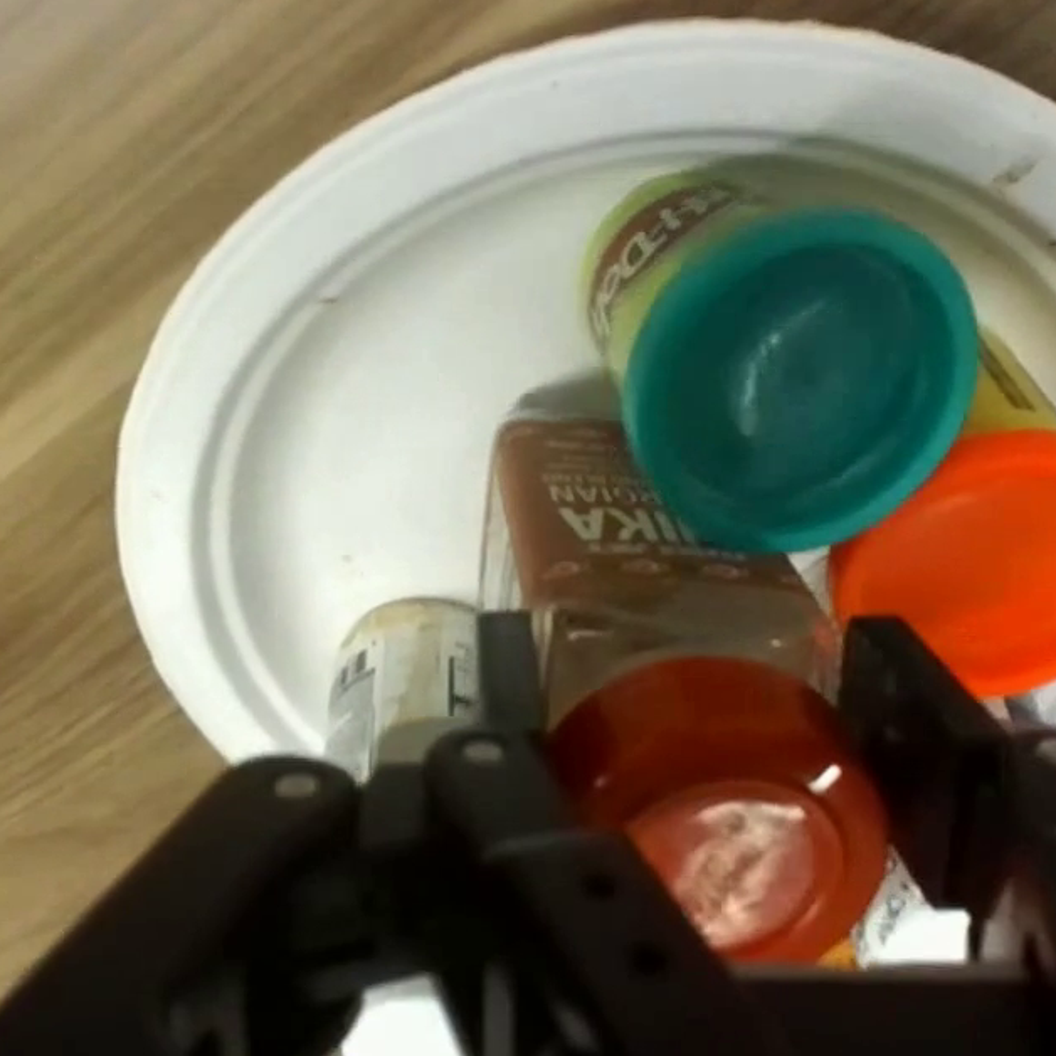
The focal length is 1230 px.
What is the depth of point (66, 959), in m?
0.094
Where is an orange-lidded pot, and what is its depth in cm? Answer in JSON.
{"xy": [702, 760], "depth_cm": 14.3}
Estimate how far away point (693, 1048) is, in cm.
7.7
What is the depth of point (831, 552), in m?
0.200
